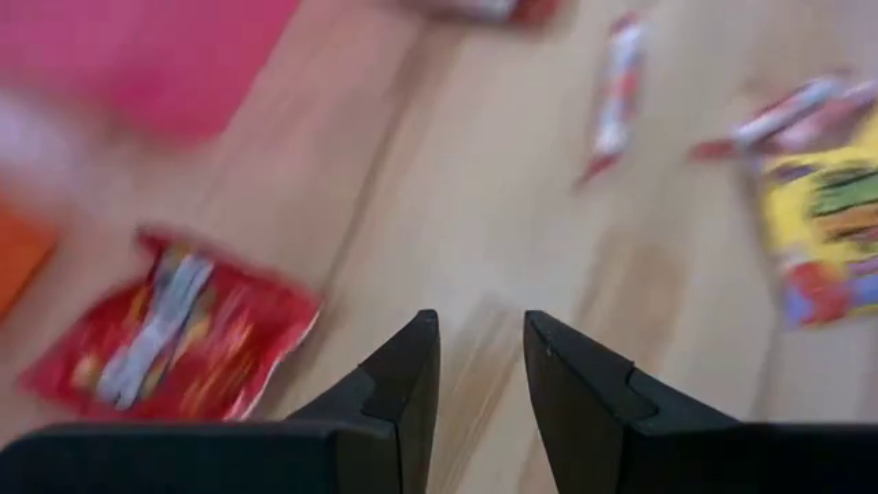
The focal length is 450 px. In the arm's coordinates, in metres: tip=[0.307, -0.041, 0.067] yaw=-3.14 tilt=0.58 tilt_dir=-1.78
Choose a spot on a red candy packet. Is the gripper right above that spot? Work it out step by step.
Red candy packet: pixel (248, 314)
Where the gripper would land: (445, 336)
Error right in the picture ≈ -0.075 m
Error up in the picture ≈ 0.007 m
Picture right, in the arm's axes = (cos(yaw), sin(yaw)) = (cos(-3.14), sin(-3.14)) = (-1.000, -0.002)
Picture up, in the arm's axes = (-sin(yaw), cos(yaw)) = (0.002, -1.000)
Move = error right × picture right + error up × picture up = -0.075 × (-1.000, -0.002) + 0.007 × (0.002, -1.000) = (0.075, -0.007) m
Target = tip + move = (0.307, -0.041) + (0.075, -0.007) = (0.382, -0.048) m
Length of the move = √(0.075² + (-0.007)²) = 0.075 m
Lined up (within 0.02 m)? 0.075 ≥ 0.02, so no
